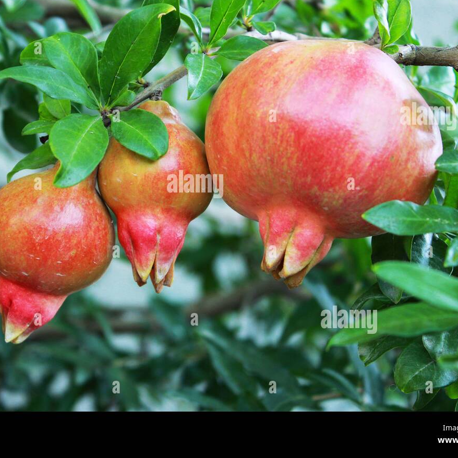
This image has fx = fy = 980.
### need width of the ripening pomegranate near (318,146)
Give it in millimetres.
85 millimetres

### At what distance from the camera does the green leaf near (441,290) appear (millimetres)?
339 millimetres

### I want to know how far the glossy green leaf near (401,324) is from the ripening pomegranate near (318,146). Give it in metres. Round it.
0.07 metres

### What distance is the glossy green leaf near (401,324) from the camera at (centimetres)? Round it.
35 centimetres

